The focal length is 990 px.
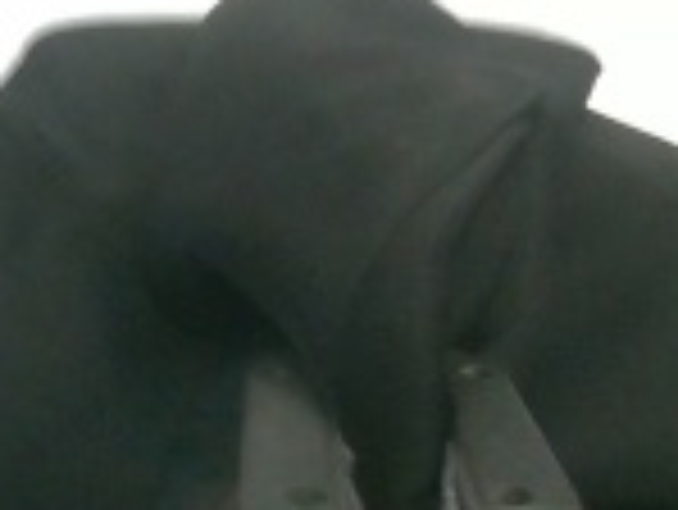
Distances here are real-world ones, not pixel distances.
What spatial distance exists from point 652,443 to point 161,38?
94 millimetres

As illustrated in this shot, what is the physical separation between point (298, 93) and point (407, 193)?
0.025m

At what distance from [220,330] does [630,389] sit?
59 mm

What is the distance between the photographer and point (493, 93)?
0.436 feet

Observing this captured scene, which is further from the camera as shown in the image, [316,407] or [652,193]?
[652,193]

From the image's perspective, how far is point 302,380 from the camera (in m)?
0.107

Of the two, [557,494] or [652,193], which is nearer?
[557,494]

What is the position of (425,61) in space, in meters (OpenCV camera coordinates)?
(0.012, -0.026, 0.141)

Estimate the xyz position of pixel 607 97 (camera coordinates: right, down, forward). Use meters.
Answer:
(0.078, -0.045, 0.301)

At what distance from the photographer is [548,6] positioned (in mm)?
326

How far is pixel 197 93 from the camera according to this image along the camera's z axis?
0.444ft

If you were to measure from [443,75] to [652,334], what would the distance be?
0.167ft

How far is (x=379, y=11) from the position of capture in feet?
0.497

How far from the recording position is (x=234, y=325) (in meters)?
0.131

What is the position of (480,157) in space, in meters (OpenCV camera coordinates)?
(0.016, -0.011, 0.120)

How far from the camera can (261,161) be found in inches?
4.91

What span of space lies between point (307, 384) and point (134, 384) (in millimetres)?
43

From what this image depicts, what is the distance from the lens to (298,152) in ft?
0.404

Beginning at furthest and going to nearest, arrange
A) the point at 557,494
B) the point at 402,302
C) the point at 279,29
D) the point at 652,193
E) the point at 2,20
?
the point at 2,20
the point at 652,193
the point at 279,29
the point at 402,302
the point at 557,494

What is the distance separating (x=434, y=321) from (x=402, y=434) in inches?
0.63

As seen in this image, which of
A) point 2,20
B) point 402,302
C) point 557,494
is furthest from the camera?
point 2,20

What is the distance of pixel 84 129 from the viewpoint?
15.0cm

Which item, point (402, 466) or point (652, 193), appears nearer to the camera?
point (402, 466)
